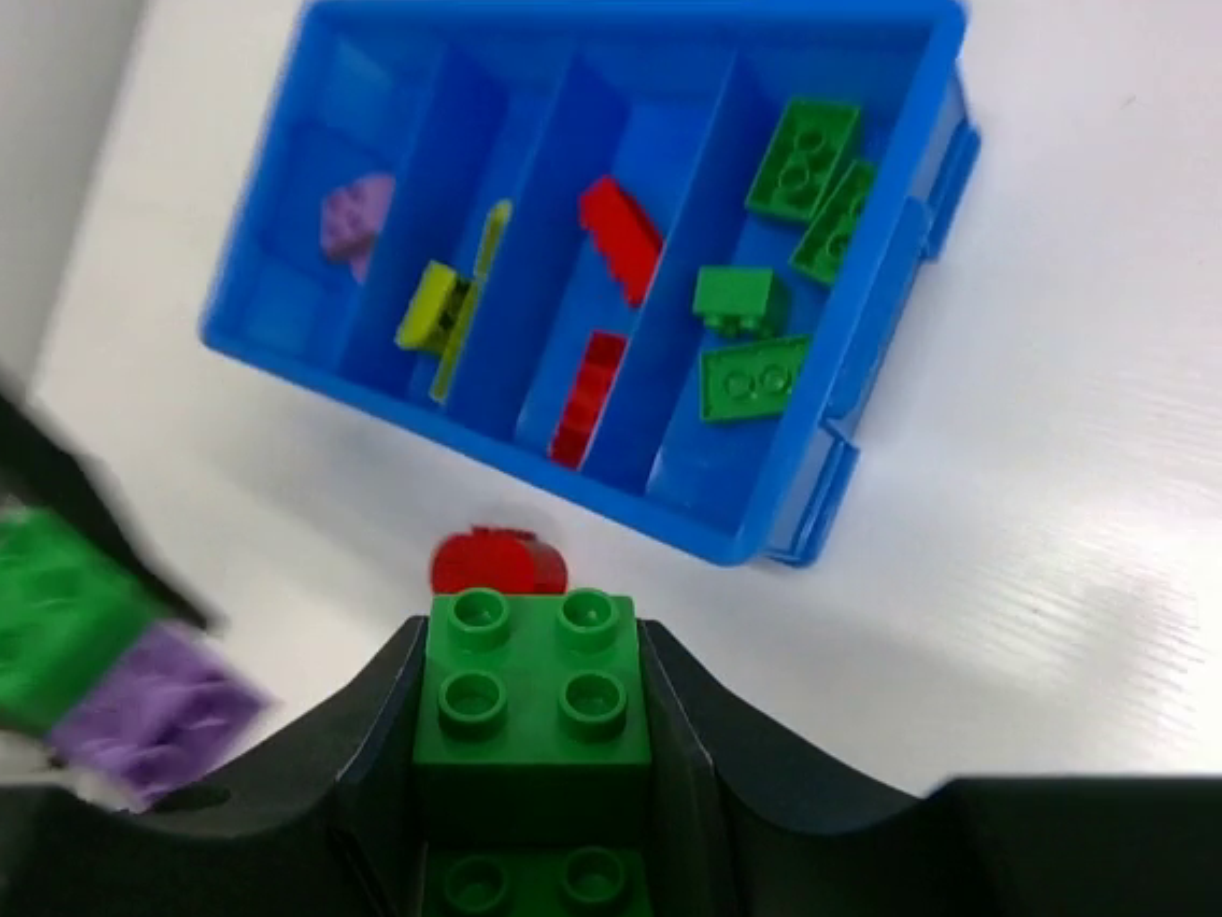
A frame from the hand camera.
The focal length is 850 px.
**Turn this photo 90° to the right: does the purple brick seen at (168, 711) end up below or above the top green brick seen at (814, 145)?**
Above

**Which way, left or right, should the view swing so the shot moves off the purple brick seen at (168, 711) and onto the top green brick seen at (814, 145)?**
Right

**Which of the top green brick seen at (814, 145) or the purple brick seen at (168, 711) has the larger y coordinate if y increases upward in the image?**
The top green brick

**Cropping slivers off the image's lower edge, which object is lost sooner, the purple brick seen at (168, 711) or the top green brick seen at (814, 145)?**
The purple brick

